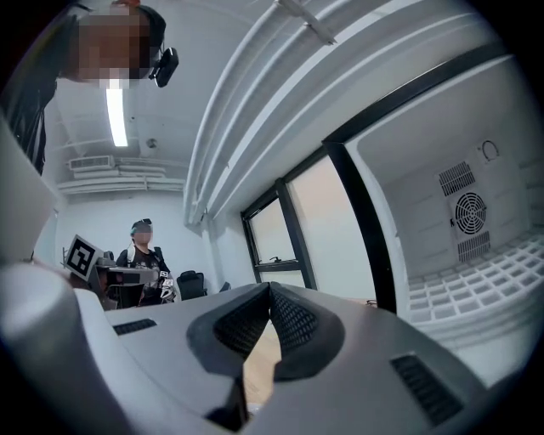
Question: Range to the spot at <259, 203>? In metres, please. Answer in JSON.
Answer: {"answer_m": 1.600}

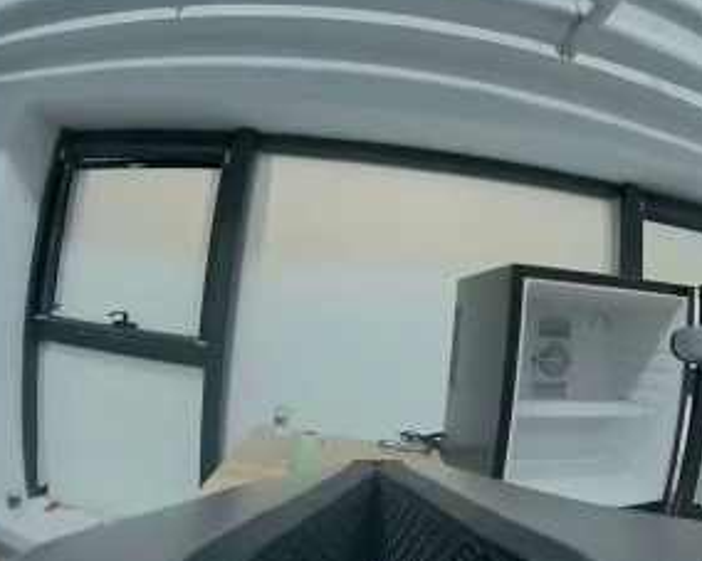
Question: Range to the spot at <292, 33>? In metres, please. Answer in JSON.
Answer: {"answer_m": 1.124}

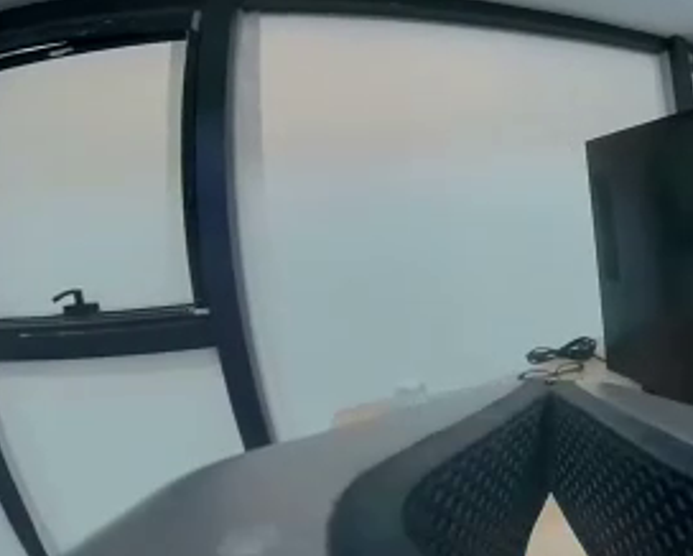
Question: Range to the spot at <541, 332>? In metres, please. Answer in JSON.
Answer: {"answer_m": 1.129}

